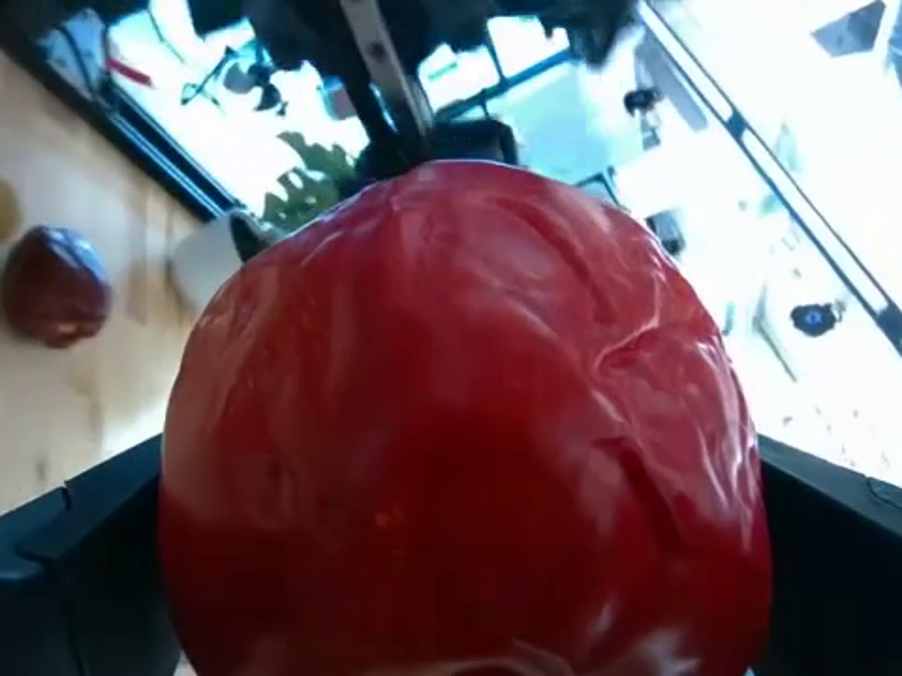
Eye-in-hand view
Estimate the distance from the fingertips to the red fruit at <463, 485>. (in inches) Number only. 1.9
